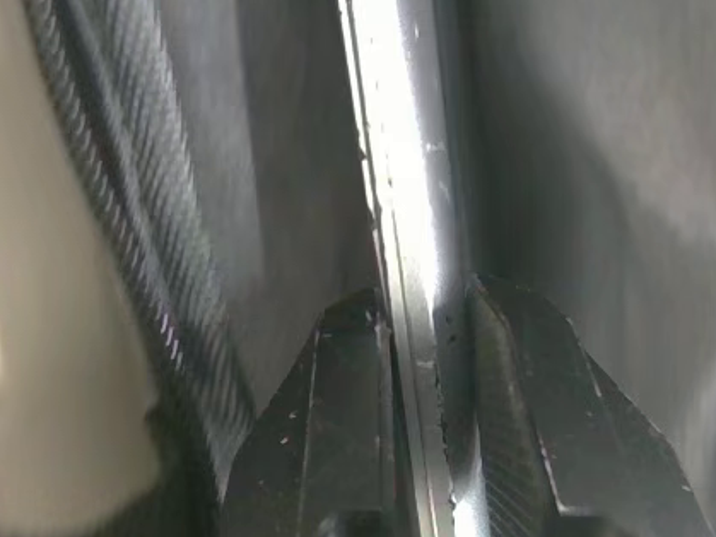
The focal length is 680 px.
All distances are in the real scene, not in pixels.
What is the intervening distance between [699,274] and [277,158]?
0.176 ft

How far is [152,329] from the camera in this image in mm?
83

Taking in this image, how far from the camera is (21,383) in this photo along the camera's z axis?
0.260 feet

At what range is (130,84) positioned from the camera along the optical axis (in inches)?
2.95

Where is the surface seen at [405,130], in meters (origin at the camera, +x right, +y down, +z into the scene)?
(0.005, -0.016, 0.076)

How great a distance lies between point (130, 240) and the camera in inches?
3.14

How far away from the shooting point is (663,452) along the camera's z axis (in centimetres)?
6.4

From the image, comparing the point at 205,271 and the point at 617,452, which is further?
the point at 205,271

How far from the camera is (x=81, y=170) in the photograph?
77mm

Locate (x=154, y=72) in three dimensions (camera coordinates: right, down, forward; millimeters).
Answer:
(-23, -22, 76)

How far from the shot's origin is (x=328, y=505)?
60mm

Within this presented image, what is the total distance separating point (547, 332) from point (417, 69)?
34mm

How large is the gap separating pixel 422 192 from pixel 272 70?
2.6 cm

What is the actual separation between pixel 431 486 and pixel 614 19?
61 mm

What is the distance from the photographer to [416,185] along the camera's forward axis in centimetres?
7.8

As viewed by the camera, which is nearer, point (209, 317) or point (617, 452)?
point (617, 452)

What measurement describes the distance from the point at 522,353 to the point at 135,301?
4.6 centimetres

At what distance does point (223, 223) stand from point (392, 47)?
3.1 cm

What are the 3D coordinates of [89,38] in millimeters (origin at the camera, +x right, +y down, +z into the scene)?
(-29, -25, 72)

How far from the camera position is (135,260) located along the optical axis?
0.08 m
